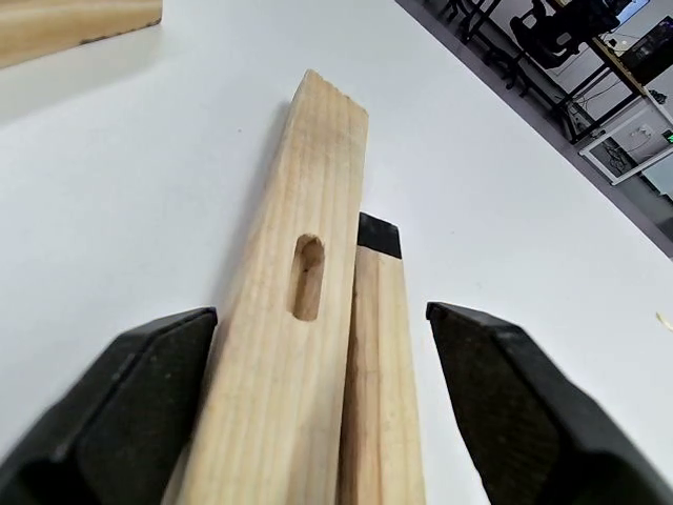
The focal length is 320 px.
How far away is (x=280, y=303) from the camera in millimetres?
95

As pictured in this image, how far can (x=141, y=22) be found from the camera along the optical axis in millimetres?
153

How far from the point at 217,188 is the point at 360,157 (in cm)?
6.5

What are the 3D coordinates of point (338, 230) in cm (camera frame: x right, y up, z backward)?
(0.2, 1.8, -12.1)

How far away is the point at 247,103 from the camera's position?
0.167 metres

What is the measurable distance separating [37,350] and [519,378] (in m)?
0.115

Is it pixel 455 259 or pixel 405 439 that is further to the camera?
pixel 455 259

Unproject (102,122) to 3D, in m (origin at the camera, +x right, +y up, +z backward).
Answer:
(-0.088, 0.060, -0.123)

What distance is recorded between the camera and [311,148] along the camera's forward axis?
5.33 inches

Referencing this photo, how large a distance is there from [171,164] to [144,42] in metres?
0.076

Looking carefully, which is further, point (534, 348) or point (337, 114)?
point (337, 114)

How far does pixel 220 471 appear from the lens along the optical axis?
7.1cm

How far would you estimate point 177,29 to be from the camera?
0.548 ft

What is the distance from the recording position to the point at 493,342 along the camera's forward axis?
0.219 feet

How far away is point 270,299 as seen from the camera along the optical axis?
9.4 cm

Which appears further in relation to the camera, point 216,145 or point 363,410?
point 216,145

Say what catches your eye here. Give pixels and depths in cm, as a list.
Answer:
- thinner black-tipped crossbar (379, 317): 11.2 cm

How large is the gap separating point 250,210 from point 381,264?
6.0 cm
